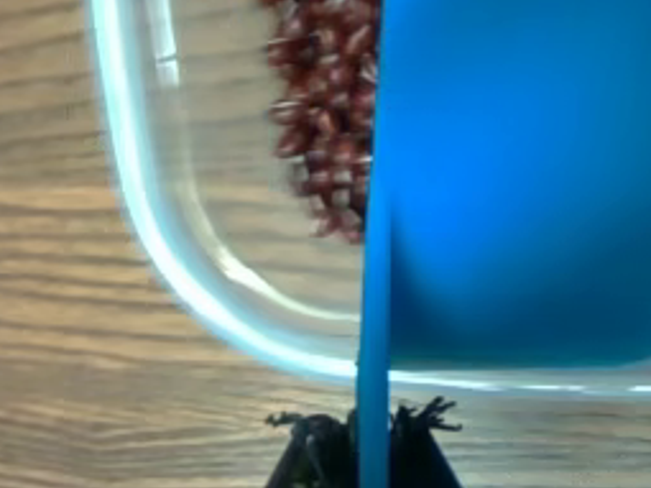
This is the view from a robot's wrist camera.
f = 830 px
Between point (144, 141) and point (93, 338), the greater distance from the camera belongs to point (93, 338).
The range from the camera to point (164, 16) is 14.3 cm.
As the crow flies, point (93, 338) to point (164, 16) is 13.2 cm.
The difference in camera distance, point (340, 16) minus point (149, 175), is 2.2 cm.
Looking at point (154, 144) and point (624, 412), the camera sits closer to point (154, 144).
